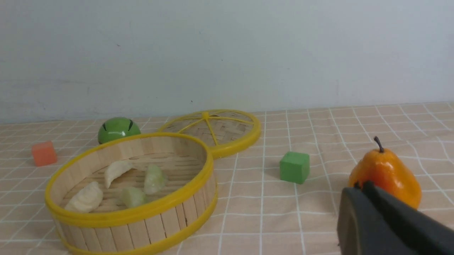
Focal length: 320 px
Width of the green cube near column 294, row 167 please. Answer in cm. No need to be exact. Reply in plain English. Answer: The span of the green cube near column 294, row 167 from edge to edge is 5 cm.
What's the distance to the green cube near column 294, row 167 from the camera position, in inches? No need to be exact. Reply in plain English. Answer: From where the picture was taken, the green cube near column 294, row 167 is about 19 in away.
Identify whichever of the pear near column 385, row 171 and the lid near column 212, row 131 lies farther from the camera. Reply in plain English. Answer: Out of the pear near column 385, row 171 and the lid near column 212, row 131, the one further from the camera is the lid.
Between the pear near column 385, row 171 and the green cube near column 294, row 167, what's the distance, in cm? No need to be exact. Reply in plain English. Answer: From the pear near column 385, row 171 to the green cube near column 294, row 167 it is 14 cm.
